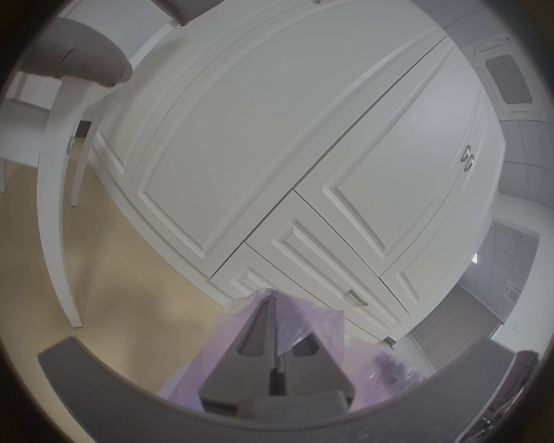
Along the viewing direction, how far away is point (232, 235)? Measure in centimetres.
38.2
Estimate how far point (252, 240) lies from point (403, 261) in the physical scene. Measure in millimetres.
495
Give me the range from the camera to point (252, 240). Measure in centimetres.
38.2
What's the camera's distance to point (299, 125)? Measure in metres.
0.305
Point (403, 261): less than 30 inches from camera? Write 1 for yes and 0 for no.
1
